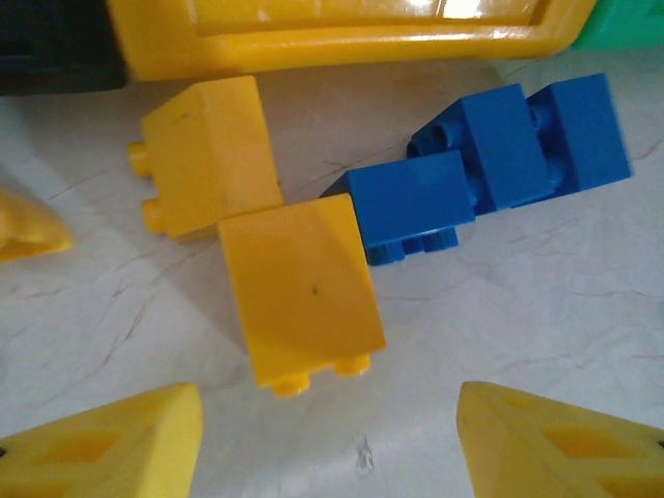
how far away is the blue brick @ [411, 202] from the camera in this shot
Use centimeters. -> ~10.0 centimeters
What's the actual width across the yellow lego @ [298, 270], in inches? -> ~1.2 inches
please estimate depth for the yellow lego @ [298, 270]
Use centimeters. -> ~9.3 centimeters
